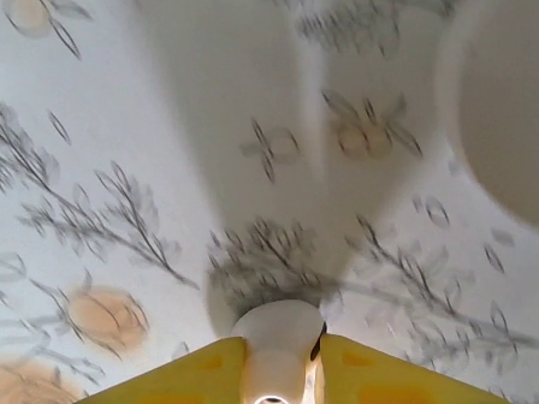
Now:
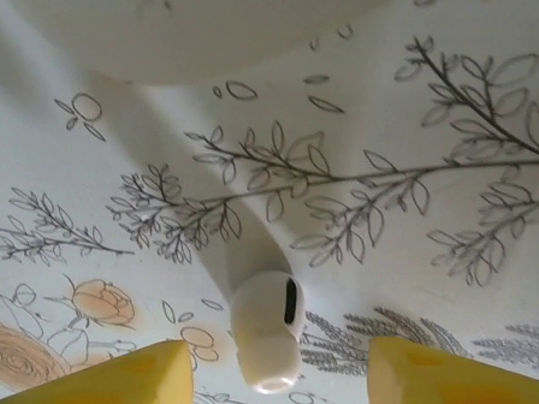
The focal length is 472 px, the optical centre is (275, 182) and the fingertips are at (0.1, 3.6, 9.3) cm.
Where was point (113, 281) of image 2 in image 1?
[143, 302]
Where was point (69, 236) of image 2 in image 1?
[135, 238]
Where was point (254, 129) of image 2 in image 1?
[421, 243]
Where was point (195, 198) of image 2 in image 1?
[313, 271]
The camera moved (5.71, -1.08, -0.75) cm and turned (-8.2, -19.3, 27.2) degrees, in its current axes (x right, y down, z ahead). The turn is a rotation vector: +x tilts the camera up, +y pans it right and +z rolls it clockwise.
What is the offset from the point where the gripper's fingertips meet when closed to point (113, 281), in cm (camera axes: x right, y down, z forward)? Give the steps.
Match in image 1: (143, 302)
Lens distortion: small
With the camera's turn undone = (143, 302) rotated by (8.2, 19.3, -27.2) degrees = (352, 241)
Disparity in x = 352 − 113 = 239 px
Pixels from centre = 352 − 275 = 77 px
Depth = (focal length × move right − pixels from centre × move ahead) / disparity = (472 × 5.71 − 77 × (-0.75)) / 239 = (2695.12 − (-57.75)) / 239 = 2752.87 / 239 = 11.5 cm
Right of the camera = (x − centre x) × depth / focal length = (113 − 275) × 11.5 / 472 = -3.9 cm
Down from the camera = (y − centre y) × depth / focal length = (281 − 182) × 11.5 / 472 = 2.4 cm
Offset = (right, down, depth) − fingertips = (-3.9, 2.4, 11.5) − (0.1, 3.6, 9.3) = (-4.0, -1.2, 2.2) cm
Would the fingertips close on that exact spot? no
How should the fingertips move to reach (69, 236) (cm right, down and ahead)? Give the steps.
Match in image 1: (135, 238)
Lens distortion: small
With the camera's turn undone = (135, 238) rotated by (8.2, 19.3, -27.2) degrees = (317, 190)
Disparity in x = 317 − 69 = 248 px
Pixels from centre = 317 − 275 = 42 px
Depth = (focal length × move right − pixels from centre × move ahead) / disparity = (472 × 5.71 − 42 × (-0.75)) / 248 = (2695.12 − (-31.5)) / 248 = 2726.62 / 248 = 11.0 cm
Right of the camera = (x − centre x) × depth / focal length = (69 − 275) × 11.0 / 472 = -4.8 cm
Down from the camera = (y − centre y) × depth / focal length = (236 − 182) × 11.0 / 472 = 1.3 cm
Offset = (right, down, depth) − fingertips = (-4.8, 1.3, 11.0) − (0.1, 3.6, 9.3) = (-4.9, -2.3, 1.7) cm
Would the fingertips close on that exact spot? no
